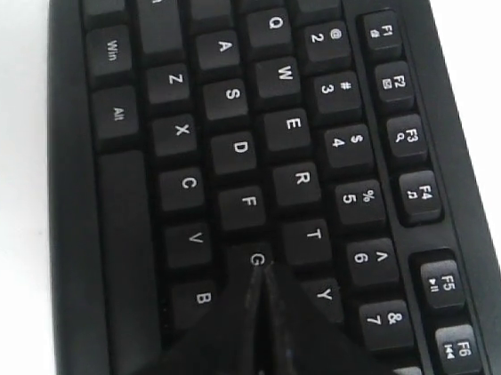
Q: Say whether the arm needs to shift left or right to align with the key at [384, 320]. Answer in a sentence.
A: The side of the gripper that the key at [384, 320] is on is the right.
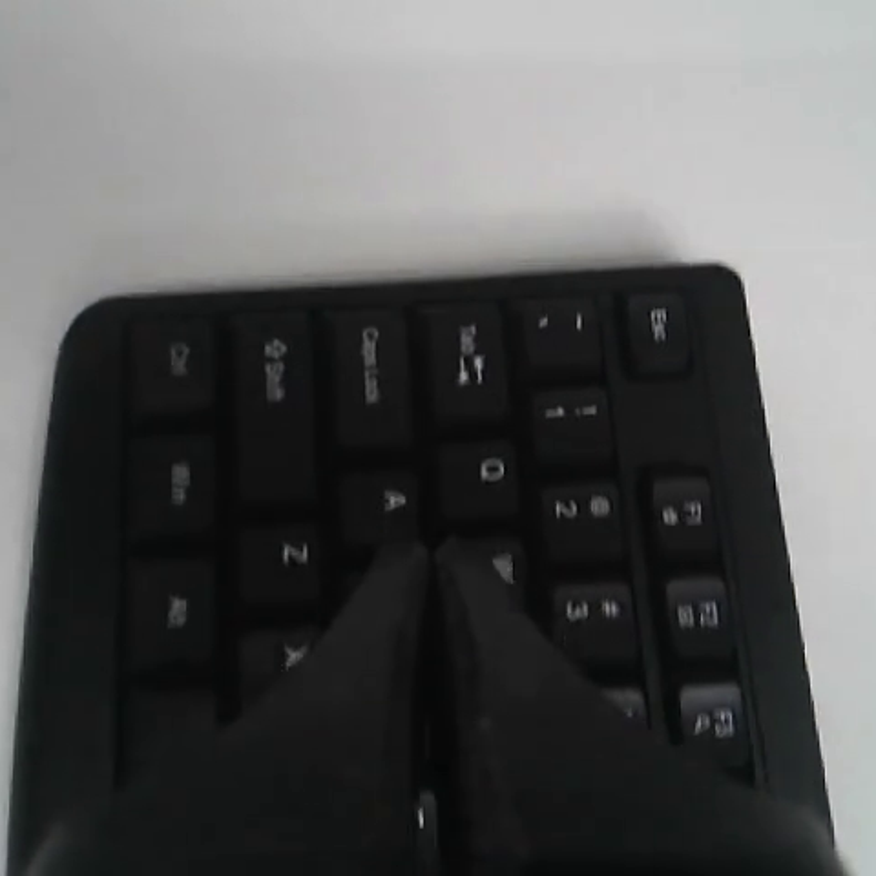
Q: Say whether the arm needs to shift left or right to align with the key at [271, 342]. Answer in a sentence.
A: The side of the gripper that the key at [271, 342] is on is the left.
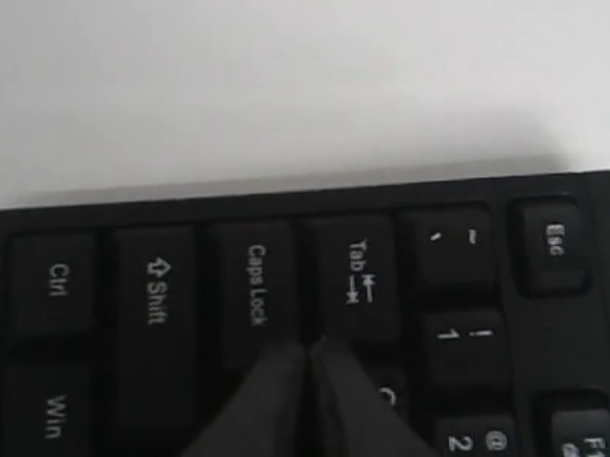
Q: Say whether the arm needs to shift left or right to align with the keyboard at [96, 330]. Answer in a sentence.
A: The side of the gripper that the keyboard at [96, 330] is on is the left.
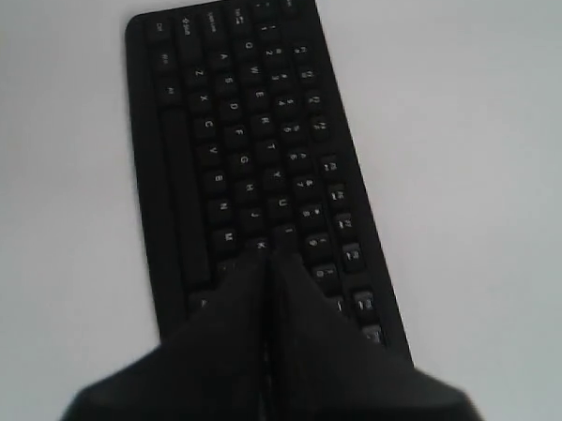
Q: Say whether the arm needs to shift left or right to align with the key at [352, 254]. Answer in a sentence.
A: The side of the gripper that the key at [352, 254] is on is the right.
